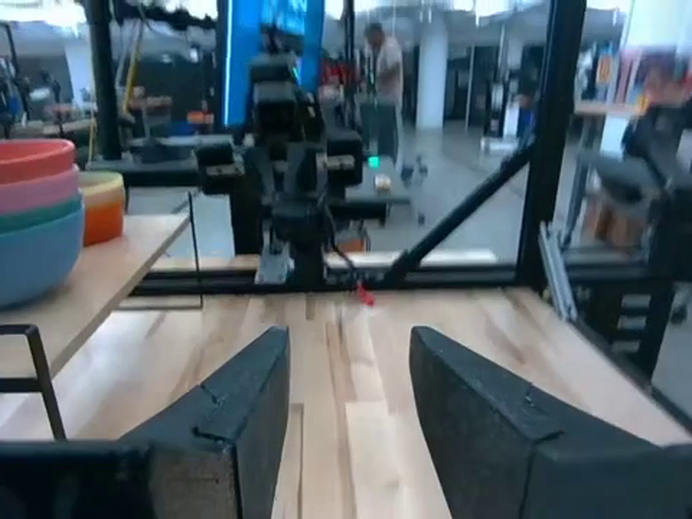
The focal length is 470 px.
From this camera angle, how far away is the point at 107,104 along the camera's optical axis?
1106 millimetres

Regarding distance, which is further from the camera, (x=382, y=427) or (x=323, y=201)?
(x=323, y=201)

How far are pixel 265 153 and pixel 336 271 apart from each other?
1.013 ft

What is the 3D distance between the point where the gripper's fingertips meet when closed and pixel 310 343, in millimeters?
503

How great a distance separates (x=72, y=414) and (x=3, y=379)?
216 mm

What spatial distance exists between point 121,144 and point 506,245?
0.957 metres

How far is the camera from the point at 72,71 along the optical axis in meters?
3.967

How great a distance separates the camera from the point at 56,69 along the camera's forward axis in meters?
3.926

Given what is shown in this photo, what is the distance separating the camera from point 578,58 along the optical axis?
0.658 m

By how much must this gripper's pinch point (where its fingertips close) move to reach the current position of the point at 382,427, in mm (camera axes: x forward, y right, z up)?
(347, 34, -143)

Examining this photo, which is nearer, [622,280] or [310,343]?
[310,343]

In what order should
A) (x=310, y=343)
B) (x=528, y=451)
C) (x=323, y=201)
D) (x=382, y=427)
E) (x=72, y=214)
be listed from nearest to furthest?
(x=528, y=451)
(x=72, y=214)
(x=382, y=427)
(x=310, y=343)
(x=323, y=201)

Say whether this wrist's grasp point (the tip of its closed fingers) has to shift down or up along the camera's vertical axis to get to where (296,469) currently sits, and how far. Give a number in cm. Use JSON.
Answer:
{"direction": "down", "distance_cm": 16.3}

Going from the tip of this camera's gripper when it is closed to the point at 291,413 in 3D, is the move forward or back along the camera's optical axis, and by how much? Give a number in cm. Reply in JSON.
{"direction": "forward", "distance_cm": 36.4}

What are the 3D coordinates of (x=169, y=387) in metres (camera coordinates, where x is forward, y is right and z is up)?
(0.508, -0.199, -0.143)

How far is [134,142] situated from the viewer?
1203 millimetres

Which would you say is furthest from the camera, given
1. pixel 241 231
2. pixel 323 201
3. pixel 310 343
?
pixel 241 231

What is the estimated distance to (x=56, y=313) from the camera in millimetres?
354

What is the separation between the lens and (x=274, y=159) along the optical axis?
0.531 m

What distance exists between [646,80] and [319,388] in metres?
3.279

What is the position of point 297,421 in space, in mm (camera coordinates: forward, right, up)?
(462, -49, -162)

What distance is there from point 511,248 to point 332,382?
47.4cm

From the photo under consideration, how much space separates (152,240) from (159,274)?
25.2cm

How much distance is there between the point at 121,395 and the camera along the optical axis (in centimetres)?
49.2

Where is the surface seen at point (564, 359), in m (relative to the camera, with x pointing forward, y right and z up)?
(0.576, 0.258, -0.120)

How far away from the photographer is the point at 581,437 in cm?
6.1
